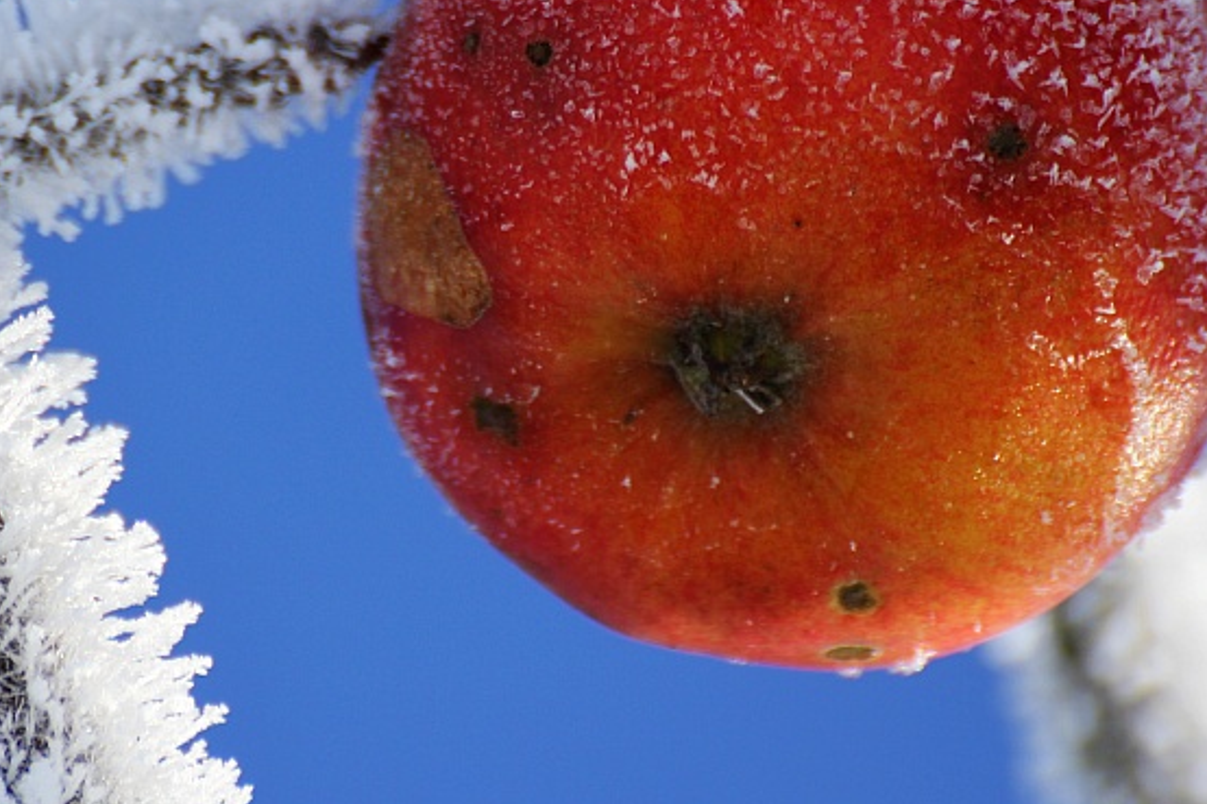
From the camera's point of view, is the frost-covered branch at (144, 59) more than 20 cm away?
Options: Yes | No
No
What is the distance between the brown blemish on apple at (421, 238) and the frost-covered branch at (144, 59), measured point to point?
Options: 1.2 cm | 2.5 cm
2.5 cm
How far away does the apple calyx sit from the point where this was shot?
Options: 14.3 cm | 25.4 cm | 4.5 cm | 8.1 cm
14.3 cm
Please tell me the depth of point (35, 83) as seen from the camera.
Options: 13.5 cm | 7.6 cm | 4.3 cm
13.5 cm
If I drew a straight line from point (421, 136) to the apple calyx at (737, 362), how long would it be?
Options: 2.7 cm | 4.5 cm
2.7 cm
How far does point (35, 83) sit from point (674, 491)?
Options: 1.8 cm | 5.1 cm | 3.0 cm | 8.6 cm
5.1 cm
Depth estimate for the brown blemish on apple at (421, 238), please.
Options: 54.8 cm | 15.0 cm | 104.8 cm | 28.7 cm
15.0 cm
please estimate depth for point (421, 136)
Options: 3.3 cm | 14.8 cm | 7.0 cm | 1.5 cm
14.8 cm
